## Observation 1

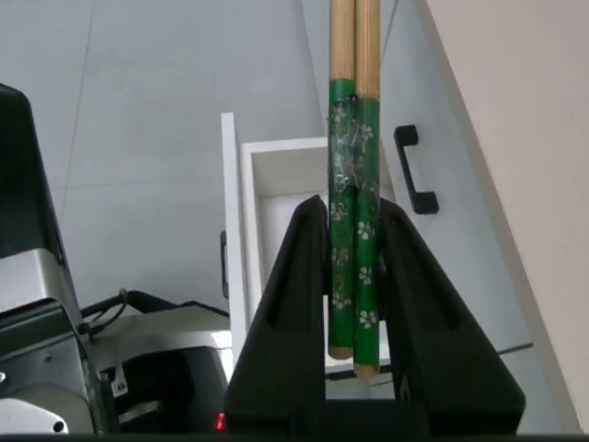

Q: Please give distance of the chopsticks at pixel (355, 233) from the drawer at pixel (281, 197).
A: about 24.1 inches
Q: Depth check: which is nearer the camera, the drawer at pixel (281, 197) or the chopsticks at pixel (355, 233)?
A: the chopsticks
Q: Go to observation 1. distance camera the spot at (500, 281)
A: about 10.7 inches
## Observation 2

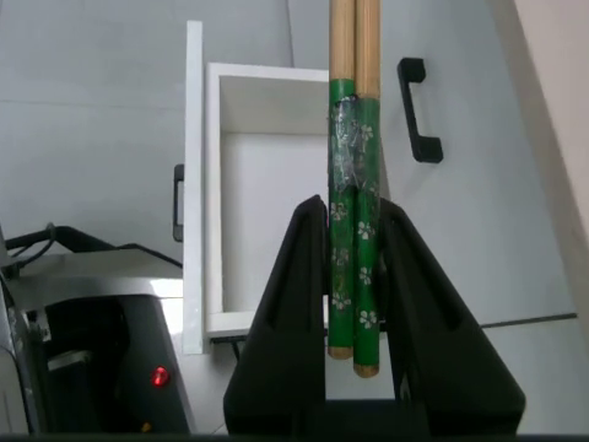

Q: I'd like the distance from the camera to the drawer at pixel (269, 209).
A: about 23.8 inches
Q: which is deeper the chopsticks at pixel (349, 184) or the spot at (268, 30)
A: the spot at (268, 30)
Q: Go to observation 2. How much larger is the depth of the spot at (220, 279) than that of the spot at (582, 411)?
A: about 9.4 inches
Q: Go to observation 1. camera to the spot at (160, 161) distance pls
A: about 46.8 inches
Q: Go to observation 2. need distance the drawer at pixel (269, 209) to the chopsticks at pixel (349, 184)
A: about 19.6 inches
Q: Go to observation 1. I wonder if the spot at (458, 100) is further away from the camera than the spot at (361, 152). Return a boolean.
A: true
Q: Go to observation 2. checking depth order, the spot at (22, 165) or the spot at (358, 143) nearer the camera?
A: the spot at (358, 143)
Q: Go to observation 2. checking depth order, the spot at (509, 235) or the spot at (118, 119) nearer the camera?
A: the spot at (509, 235)
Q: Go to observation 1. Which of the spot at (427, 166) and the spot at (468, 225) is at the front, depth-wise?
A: the spot at (468, 225)
